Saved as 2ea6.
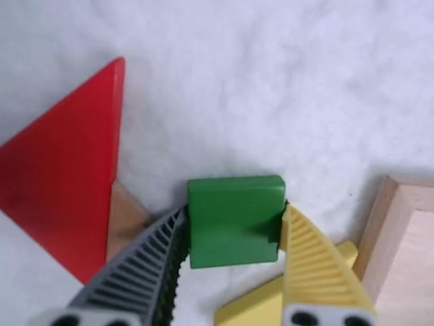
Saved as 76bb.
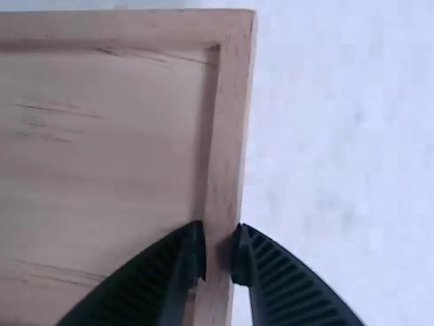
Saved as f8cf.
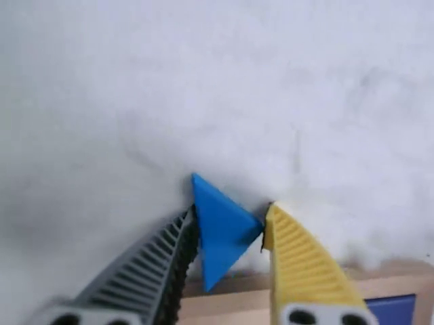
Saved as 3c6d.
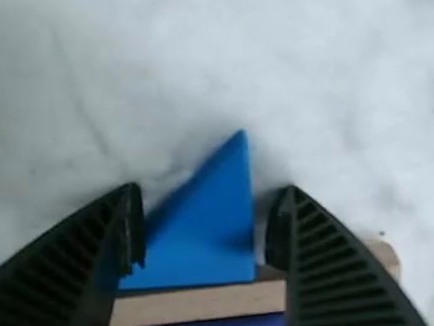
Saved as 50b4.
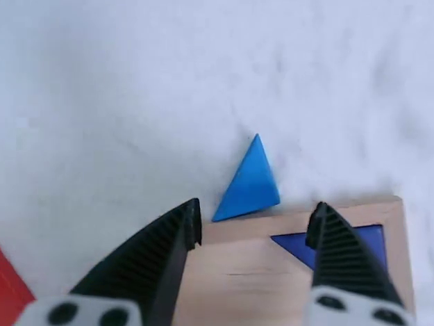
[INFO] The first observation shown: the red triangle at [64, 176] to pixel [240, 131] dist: 6 cm
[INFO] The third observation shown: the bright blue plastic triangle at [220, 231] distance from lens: 11 cm
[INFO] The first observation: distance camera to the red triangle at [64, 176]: 10 cm
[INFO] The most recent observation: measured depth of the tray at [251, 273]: 16 cm
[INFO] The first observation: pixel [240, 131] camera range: 11 cm
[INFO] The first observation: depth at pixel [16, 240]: 12 cm
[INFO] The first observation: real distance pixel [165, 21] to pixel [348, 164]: 8 cm
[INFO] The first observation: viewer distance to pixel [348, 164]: 11 cm
